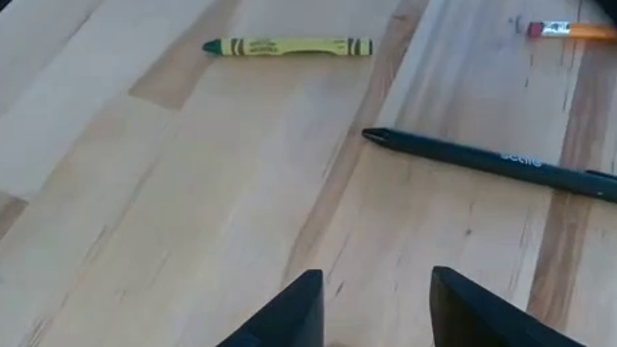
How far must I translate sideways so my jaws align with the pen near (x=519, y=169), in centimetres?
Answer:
From here, 7.3 centimetres right.
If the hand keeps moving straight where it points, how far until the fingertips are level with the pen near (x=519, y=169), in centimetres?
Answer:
Roughly 9.4 centimetres.
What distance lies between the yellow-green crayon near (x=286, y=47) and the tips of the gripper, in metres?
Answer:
It measures 0.162 metres.
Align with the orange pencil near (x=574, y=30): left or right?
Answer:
The answer is right.
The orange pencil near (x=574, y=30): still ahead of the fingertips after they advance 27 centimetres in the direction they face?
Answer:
No.
